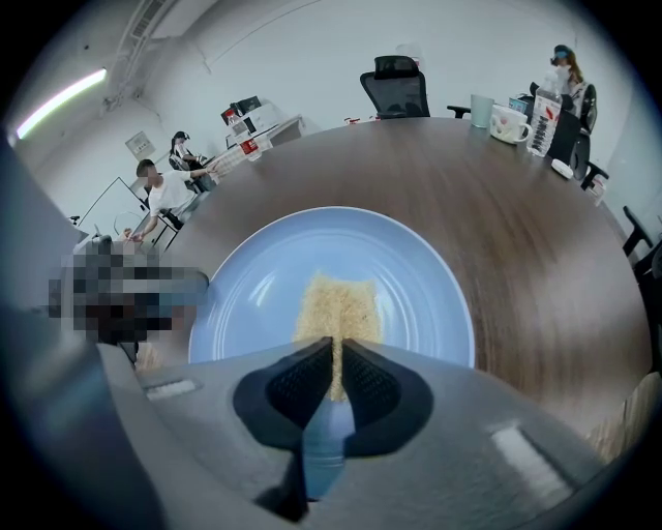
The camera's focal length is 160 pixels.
<question>Need depth of the point at 425,160 from the camera.
(A) 24.3cm (B) 41.2cm</question>
<answer>(A)</answer>
<question>How far away does the sponge near 336,301 sit from the point where this was shot?
(A) 25.0cm (B) 12.9cm</question>
<answer>(B)</answer>
<question>Measure the sponge near 336,301 to the point at 309,229, straight line.
(A) 9.8cm (B) 5.5cm</question>
<answer>(A)</answer>
<question>Looking at this photo, what's the depth of the point at 397,123?
(A) 88.6cm (B) 189.7cm (C) 41.4cm</question>
<answer>(C)</answer>
<question>At what distance from the camera does the point at 260,254 appear?
(A) 40.2cm (B) 4.1cm (C) 18.8cm (D) 8.8cm</question>
<answer>(C)</answer>
